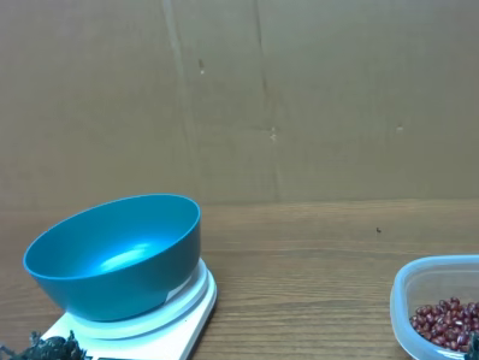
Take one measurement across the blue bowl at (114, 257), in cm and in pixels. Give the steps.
Physical size ≈ 13.7 cm
Edge pixels: (41, 286), (198, 233)
Size in pixels = √((198 − 41)² + (286 − 233)²) = 166 px
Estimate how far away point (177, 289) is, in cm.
36.8
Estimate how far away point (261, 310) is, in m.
0.404
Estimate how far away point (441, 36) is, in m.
0.501
